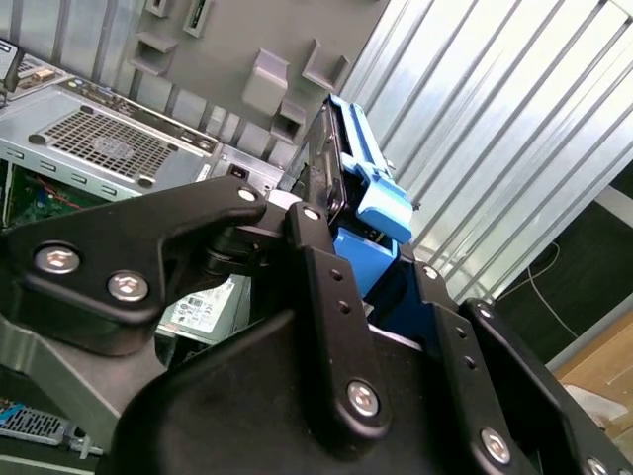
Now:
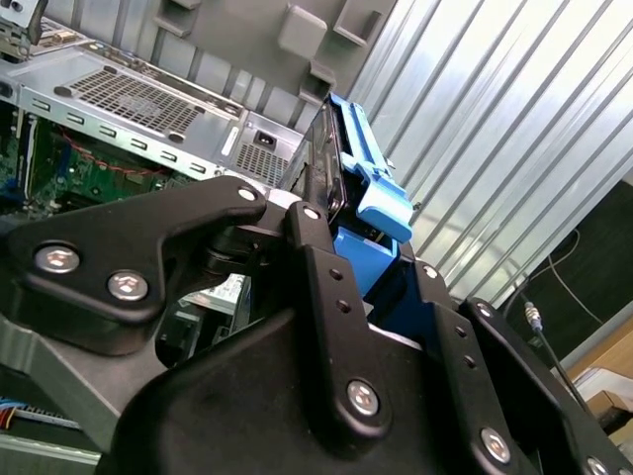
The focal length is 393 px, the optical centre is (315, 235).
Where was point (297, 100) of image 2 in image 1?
[269, 136]
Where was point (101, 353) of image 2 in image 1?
on the gripper
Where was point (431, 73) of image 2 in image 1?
[398, 113]
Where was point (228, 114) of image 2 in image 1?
[202, 150]
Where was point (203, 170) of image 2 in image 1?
hidden
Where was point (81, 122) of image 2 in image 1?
[53, 169]
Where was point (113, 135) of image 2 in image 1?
[84, 181]
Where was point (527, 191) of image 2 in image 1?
[491, 222]
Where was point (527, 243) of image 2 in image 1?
[492, 270]
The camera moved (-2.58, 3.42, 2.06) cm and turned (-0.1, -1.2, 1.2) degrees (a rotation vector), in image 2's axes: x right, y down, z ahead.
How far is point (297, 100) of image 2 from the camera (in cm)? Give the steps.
Match in image 1: (269, 136)
Lens distortion: small
With the camera's turn undone = (269, 136) rotated by (0.1, 1.2, -1.2) degrees = (275, 136)
Shift in y = 136 - 100 = 36 px
Pixels from centre = 136 - 235 = -99 px
Depth = (focal length × move down - pixels from centre × move ahead) / shift = (393 × 3.42 - (-99) × 2.06) / 36 = (1344.06 - (-203.94)) / 36 = 1548 / 36 = 43.0 cm
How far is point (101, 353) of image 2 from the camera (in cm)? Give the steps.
Match in image 1: it moves with the camera, so can't triangulate
Depth by eye ≈ 6.5 cm
